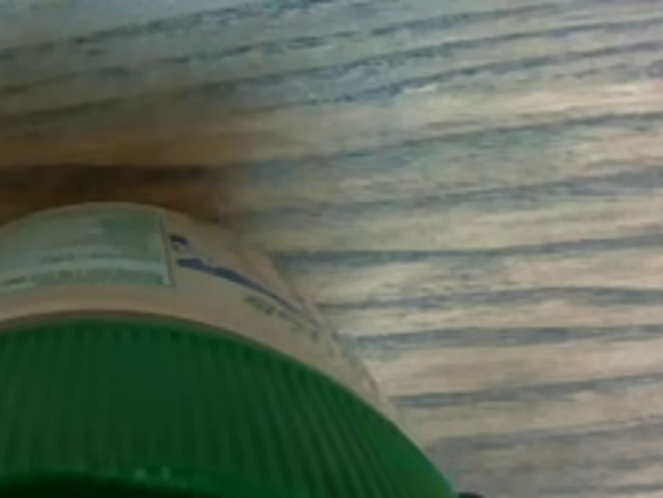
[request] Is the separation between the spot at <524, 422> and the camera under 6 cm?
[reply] No
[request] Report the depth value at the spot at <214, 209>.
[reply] 13.0 cm
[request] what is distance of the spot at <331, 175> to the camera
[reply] 13.3 cm
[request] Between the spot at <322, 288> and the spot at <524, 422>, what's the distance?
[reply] 3.7 cm
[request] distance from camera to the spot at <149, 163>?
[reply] 12.7 cm
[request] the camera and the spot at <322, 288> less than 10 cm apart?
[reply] No
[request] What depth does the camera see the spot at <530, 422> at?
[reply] 14.7 cm
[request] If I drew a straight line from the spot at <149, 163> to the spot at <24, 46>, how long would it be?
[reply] 2.4 cm
